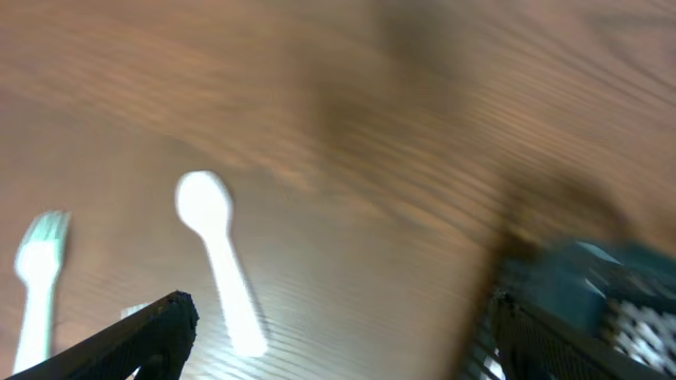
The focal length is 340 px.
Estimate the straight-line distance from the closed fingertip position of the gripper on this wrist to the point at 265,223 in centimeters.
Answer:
20.9

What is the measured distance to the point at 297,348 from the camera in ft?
0.945

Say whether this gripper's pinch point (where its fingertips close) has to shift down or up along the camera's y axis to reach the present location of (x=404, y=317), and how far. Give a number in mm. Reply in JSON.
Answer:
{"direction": "down", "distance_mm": 76}

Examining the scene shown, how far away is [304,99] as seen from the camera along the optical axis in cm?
30.4

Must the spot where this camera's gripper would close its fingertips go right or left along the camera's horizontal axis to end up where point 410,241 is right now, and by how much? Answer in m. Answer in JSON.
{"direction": "right", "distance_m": 0.062}

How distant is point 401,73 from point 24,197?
339 millimetres

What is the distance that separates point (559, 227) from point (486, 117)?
0.121 metres

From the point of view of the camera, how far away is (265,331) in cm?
28.7

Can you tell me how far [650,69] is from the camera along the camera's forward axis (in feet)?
1.078

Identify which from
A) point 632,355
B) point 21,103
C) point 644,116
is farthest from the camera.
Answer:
point 644,116

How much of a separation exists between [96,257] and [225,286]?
109 mm

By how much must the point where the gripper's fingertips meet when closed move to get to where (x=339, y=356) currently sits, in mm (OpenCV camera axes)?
(0, 107, 195)

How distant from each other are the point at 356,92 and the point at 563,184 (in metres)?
0.209

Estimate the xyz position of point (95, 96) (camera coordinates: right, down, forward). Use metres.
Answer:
(-0.211, -0.081, 0.292)

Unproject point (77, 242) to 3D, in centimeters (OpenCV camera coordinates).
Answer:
(-21.9, 4.3, 28.2)

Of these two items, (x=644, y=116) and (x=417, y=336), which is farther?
(x=644, y=116)

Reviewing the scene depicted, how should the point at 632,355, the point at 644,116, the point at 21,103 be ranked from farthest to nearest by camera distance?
the point at 644,116
the point at 21,103
the point at 632,355

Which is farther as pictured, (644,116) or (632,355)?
(644,116)

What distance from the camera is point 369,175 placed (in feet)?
0.995

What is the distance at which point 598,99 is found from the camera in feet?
1.062

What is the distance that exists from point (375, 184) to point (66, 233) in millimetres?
263

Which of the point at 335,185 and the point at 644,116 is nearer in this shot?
the point at 335,185

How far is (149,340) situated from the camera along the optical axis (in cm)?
7.8

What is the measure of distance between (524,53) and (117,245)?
0.402 m

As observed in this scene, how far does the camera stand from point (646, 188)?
321 millimetres

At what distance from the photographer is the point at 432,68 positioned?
1.031 feet

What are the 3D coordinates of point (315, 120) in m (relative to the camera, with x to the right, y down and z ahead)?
(-0.023, -0.062, 0.304)
